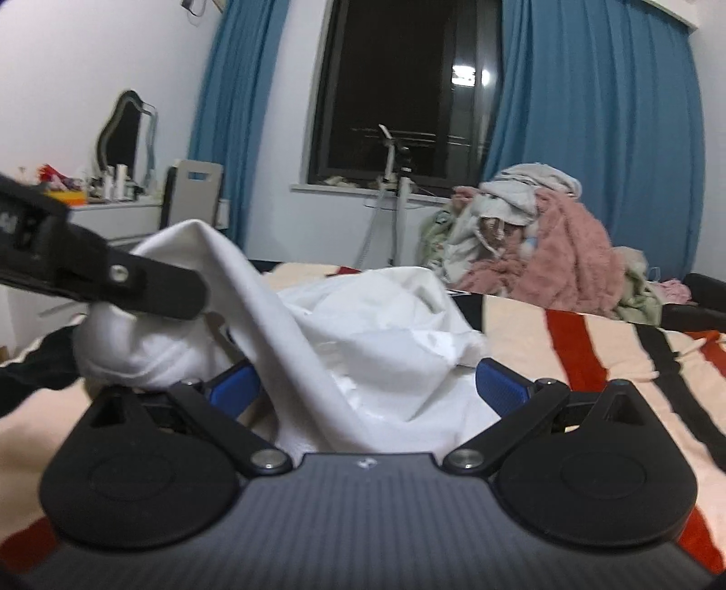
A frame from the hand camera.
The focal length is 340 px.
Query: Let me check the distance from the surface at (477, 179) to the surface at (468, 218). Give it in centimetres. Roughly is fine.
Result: 59 cm
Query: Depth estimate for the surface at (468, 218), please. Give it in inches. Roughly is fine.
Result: 50 in
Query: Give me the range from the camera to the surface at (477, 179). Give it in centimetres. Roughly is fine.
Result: 172 cm
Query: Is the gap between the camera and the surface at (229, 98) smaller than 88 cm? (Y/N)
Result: N
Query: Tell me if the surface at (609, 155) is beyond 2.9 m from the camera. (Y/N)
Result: N
